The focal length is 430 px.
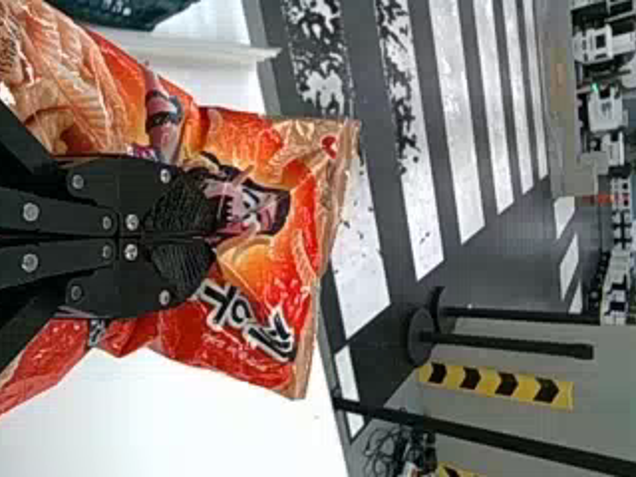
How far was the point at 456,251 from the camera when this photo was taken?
2.91 metres

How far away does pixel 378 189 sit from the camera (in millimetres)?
2146

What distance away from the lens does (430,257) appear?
259.2 cm

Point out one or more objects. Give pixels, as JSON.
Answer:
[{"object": "bag", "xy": [269, 344]}]

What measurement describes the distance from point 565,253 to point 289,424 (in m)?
6.96

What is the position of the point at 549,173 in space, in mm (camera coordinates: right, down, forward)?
(3089, -864, 5496)

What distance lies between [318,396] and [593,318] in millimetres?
2194

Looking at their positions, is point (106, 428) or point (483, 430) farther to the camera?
point (483, 430)

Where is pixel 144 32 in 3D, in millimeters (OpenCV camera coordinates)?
(-144, -172, 369)

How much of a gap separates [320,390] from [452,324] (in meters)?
2.41

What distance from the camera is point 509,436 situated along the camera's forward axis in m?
1.35

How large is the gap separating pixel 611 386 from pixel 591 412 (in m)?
0.16

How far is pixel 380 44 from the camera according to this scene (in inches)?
86.36

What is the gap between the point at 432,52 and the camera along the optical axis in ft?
8.86

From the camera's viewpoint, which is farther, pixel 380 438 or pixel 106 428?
pixel 380 438

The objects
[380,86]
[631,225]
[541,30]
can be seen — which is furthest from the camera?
[631,225]

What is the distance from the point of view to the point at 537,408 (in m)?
2.03

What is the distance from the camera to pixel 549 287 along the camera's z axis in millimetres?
5324
